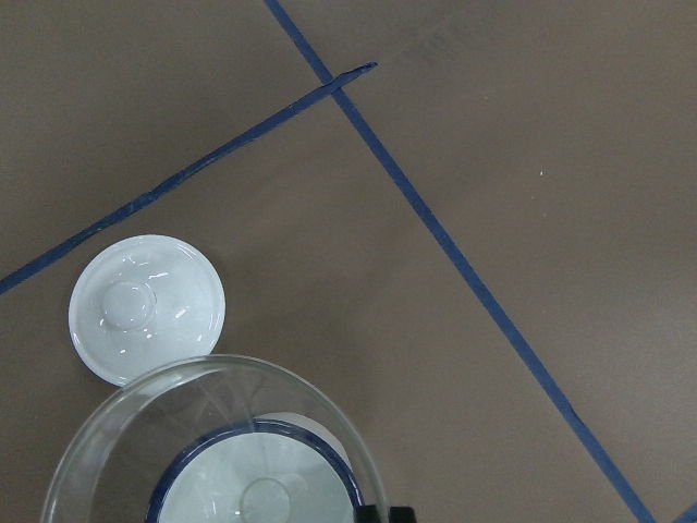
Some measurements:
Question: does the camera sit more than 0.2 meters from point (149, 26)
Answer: Yep

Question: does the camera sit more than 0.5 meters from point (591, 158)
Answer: Nope

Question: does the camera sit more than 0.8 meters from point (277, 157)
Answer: Nope

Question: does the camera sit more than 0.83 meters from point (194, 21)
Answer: Nope

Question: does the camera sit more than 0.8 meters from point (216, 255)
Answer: Nope

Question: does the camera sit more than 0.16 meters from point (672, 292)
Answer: Yep

